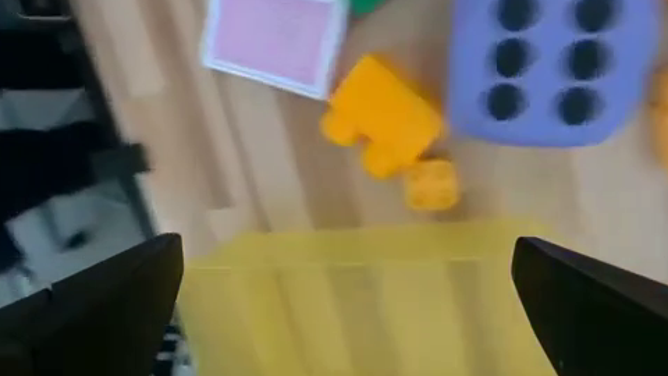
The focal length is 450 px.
Less than 6 inches between the lens and the spot at pixel (290,238)?
Answer: no
How far away does the spot at pixel (258,323) sit from the point where this was shot? (in inches)
Answer: 15.1 inches
So how far away from us is the spot at pixel (476,27) in this picture? (in inches)
Answer: 7.7 inches
How far would I have to move to get from the spot at pixel (476,27) to the spot at pixel (290,238) in a straight line? (in inches)
Answer: 7.7 inches
How far from the camera would you say the spot at pixel (625,261) is? (in inches)
Answer: 11.4 inches
